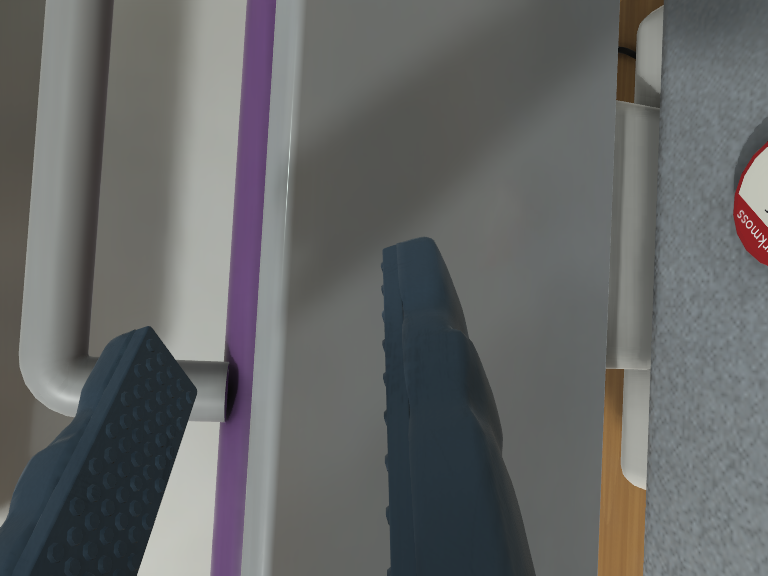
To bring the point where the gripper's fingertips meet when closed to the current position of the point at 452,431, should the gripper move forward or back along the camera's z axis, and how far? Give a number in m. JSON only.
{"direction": "back", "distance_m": 0.054}

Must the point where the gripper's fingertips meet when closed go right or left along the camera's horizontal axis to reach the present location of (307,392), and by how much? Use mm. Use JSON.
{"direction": "left", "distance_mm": 29}

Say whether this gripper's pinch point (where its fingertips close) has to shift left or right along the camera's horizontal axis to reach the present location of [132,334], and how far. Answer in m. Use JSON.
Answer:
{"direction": "left", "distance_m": 0.058}

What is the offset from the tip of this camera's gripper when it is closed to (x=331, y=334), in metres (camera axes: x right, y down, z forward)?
(-0.021, 0.016, 0.084)

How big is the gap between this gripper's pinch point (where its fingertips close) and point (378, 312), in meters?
0.101

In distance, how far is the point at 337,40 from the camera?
0.221 meters

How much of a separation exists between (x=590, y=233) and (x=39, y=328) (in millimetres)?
285

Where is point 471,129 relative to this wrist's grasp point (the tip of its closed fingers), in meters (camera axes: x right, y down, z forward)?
(0.036, -0.071, 0.142)

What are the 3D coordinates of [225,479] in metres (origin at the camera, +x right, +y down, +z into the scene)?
(-0.057, 0.069, 0.227)

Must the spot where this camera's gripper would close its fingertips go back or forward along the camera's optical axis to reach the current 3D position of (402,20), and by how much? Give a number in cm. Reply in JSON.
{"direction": "forward", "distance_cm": 10.9}

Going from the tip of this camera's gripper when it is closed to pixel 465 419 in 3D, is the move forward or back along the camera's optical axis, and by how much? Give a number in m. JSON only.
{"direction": "back", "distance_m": 0.053}

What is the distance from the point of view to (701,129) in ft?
1.291

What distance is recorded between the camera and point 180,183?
540 millimetres

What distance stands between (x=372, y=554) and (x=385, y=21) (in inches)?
7.95

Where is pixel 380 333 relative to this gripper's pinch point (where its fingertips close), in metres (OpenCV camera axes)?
(-0.004, 0.017, 0.101)

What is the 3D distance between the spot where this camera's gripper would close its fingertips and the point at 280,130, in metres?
0.098

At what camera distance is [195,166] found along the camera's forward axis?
544 mm

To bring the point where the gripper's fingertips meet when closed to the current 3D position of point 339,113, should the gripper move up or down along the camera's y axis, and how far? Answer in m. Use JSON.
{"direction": "up", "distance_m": 0.062}

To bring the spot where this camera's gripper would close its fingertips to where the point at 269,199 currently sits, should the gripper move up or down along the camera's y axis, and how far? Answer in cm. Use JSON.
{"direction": "up", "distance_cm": 3.0}

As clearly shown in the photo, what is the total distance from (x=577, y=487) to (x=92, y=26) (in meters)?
0.325
